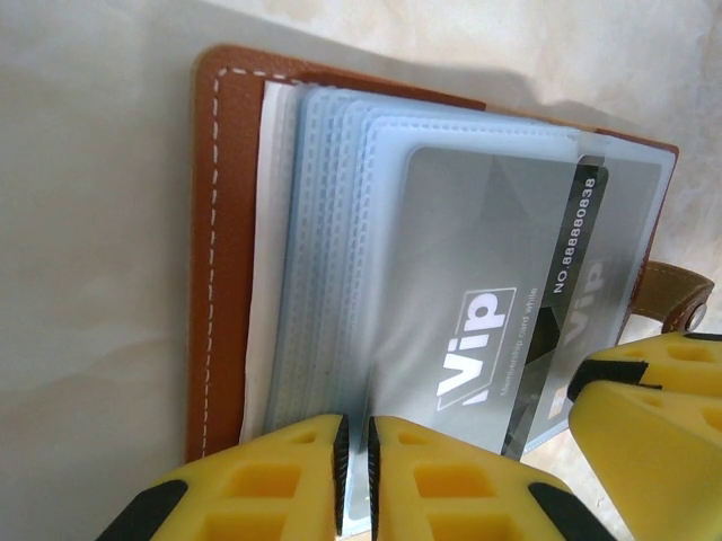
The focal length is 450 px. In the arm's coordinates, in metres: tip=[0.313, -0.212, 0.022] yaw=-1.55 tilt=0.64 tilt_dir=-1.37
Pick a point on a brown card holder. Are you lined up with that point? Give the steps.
Brown card holder: pixel (231, 73)
Going straight down, the gripper lands at: (357, 436)
Offset right in the picture: about -0.021 m
Offset up in the picture: about 0.069 m
Picture right, in the arm's axes = (cos(yaw), sin(yaw)) = (cos(-1.55), sin(-1.55)) = (0.021, -1.000)
Picture up, in the arm's axes = (-sin(yaw), cos(yaw)) = (1.000, 0.021)
Move = offset right * picture right + offset up * picture up = -0.021 * (0.021, -1.000) + 0.069 * (1.000, 0.021) = (0.069, 0.022) m
New position = tip + move = (0.313, -0.212) + (0.069, 0.022) = (0.382, -0.190) m
Length of the move = sqrt(0.069^2 + 0.022^2) = 0.072 m
Lined up (within 0.02 m)? 0.072 >= 0.02, so no
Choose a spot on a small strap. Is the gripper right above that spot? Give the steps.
Small strap: pixel (672, 293)
Going straight down, the gripper lands at: (357, 436)
Offset right in the picture: about 0.125 m
Offset up in the picture: about 0.006 m
Picture right, in the arm's axes = (cos(yaw), sin(yaw)) = (cos(-1.55), sin(-1.55)) = (0.021, -1.000)
Picture up, in the arm's axes = (-sin(yaw), cos(yaw)) = (1.000, 0.021)
Move = offset right * picture right + offset up * picture up = 0.125 * (0.021, -1.000) + 0.006 * (1.000, 0.021) = (0.009, -0.125) m
New position = tip + move = (0.313, -0.212) + (0.009, -0.125) = (0.322, -0.337) m
Length of the move = sqrt(0.009^2 + (-0.125)^2) = 0.125 m
Lined up (within 0.02 m)? 0.125 >= 0.02, so no
